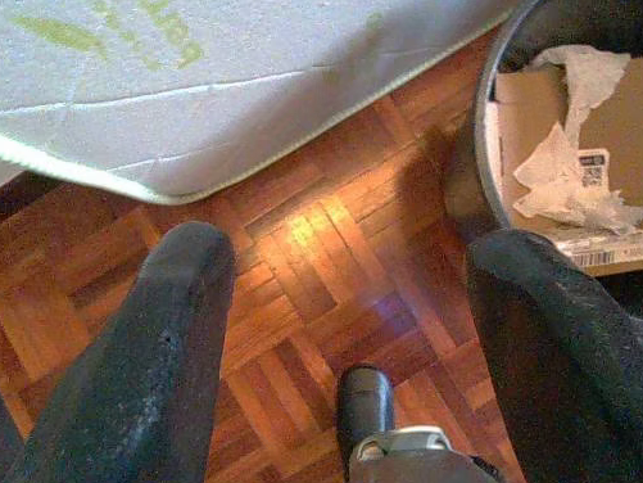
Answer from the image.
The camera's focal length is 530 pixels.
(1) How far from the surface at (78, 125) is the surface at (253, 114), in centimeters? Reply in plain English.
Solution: It comes to 18.8 cm.
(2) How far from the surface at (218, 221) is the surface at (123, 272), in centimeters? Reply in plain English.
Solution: It comes to 14.1 cm.
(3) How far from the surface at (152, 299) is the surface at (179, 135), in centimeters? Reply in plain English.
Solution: It comes to 36.4 cm.
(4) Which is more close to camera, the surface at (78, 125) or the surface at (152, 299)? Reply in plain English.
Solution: Should be the surface at (152, 299).
